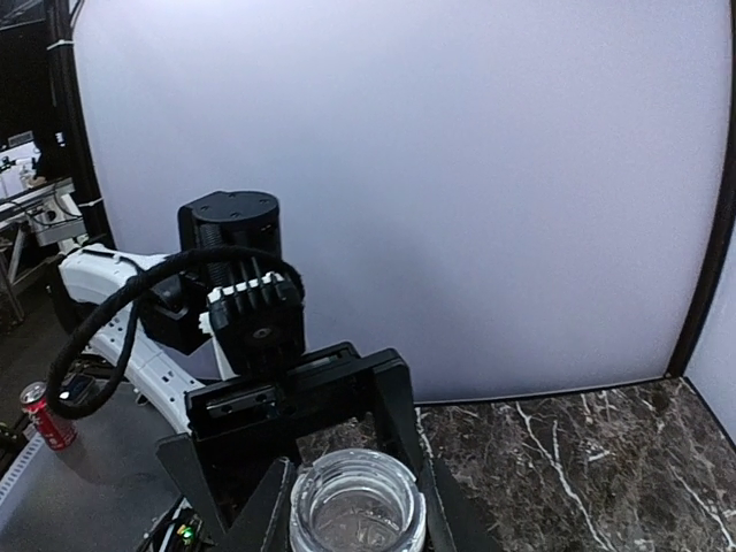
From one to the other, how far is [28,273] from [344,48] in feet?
12.130

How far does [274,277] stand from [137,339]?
1.169ft

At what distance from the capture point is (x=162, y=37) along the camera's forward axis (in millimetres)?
404

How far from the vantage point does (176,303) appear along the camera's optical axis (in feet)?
0.884

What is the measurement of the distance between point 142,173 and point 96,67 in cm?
17.8

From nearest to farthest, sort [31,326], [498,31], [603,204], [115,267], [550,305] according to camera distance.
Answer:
[115,267], [498,31], [603,204], [550,305], [31,326]

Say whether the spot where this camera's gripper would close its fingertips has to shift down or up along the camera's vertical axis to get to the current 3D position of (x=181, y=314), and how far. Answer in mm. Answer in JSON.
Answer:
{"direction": "up", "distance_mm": 25}

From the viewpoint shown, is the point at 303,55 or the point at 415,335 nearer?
the point at 303,55

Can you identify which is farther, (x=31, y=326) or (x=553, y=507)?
(x=31, y=326)

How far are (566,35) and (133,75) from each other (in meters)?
0.565

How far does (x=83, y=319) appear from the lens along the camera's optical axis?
15.74 inches

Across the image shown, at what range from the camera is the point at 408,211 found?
0.500m

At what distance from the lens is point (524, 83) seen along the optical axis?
1.354 feet

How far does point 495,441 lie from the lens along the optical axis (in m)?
0.511

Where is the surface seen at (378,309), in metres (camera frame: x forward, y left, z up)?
(0.570, -0.032, -0.048)

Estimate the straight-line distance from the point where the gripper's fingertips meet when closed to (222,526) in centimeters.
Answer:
9.8

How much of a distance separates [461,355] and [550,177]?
0.989 ft

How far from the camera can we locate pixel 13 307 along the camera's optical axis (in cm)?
236.1

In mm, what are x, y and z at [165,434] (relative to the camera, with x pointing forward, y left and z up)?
(553, 311, -255)

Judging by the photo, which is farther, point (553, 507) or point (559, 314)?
point (559, 314)

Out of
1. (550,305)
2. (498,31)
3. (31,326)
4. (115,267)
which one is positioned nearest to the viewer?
(115,267)

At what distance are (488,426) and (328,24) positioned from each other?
22.95 inches

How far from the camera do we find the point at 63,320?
39.4 cm

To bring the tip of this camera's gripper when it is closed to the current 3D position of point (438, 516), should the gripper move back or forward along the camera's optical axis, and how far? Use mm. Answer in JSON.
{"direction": "back", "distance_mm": 26}

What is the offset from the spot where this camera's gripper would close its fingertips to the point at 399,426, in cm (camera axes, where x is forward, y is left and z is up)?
(9.0, -2.1, -2.1)

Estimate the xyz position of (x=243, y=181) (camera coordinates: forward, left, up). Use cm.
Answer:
(49.4, 15.0, 12.6)

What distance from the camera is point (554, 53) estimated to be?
39.0 centimetres
